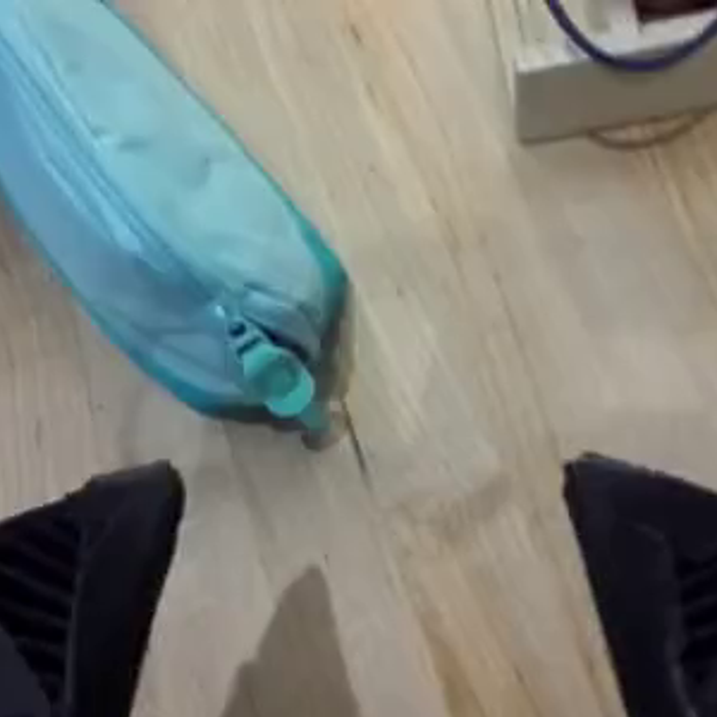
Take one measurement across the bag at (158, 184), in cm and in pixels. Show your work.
Real span ≈ 8.0 cm
Endpoints: (58, 273), (225, 126)
Apparent span = √((225 - 58)² + (273 - 126)²) = 222 px
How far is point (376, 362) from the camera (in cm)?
32.1
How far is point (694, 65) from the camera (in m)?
0.306
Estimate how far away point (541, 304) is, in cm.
31.8
